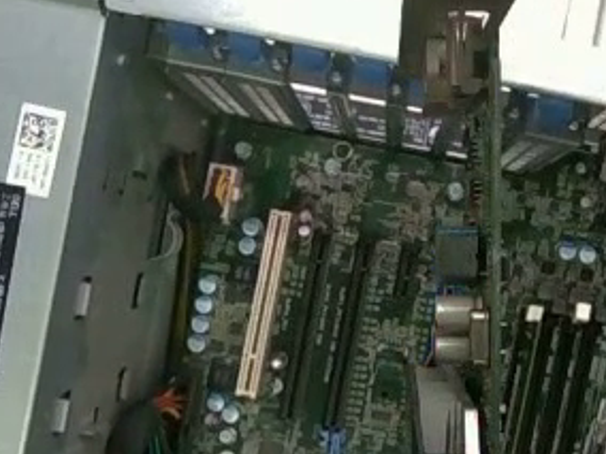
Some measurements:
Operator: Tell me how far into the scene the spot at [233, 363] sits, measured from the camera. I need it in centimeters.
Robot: 39.4 centimeters.
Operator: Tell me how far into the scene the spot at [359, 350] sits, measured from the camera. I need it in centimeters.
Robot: 39.0 centimeters.
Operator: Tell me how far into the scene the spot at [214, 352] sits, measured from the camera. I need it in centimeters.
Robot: 39.5 centimeters.
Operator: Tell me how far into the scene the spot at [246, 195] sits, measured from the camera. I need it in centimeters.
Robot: 39.9 centimeters.
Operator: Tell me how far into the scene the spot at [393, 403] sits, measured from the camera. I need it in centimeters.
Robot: 38.8 centimeters.
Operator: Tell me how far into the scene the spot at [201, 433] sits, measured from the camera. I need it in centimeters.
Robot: 39.4 centimeters.
